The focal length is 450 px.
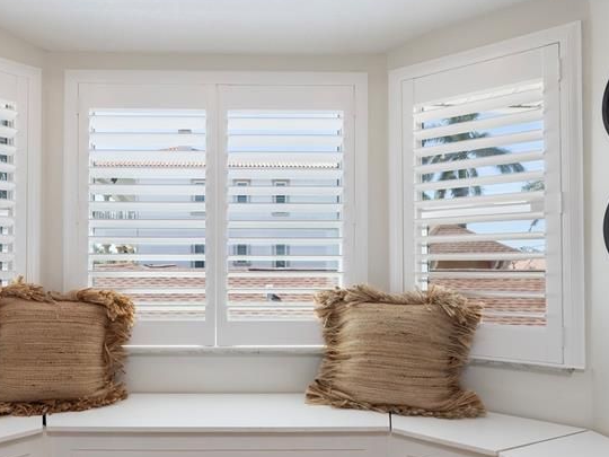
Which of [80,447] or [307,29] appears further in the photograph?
[307,29]

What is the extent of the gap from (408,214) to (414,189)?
0.43ft

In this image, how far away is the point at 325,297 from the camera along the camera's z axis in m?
2.30

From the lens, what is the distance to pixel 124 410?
1.86 m

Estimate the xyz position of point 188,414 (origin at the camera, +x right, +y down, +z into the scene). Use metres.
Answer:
(-0.51, 0.81, 1.86)

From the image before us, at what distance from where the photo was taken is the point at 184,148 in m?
2.31

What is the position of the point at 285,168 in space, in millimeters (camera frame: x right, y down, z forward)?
(-119, -302, 2400)

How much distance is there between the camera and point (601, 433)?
1.99m

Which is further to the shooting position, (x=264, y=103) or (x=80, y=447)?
(x=264, y=103)

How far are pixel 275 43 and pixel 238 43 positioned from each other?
19 cm

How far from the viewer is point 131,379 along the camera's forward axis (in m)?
2.13

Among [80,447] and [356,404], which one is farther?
[356,404]

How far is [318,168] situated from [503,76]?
0.90 meters

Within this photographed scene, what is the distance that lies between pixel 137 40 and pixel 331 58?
1.01 m

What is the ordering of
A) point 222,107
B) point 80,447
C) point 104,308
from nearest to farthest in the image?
point 80,447 → point 104,308 → point 222,107

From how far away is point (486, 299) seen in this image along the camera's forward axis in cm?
224

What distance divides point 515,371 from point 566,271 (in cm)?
48

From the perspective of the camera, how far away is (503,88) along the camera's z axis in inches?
90.0

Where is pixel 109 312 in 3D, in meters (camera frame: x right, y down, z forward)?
(-0.93, 0.40, 1.99)

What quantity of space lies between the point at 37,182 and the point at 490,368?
235cm

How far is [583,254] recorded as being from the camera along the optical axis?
2.11 meters

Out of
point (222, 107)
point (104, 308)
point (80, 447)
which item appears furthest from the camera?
point (222, 107)

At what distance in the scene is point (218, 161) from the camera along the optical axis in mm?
2341
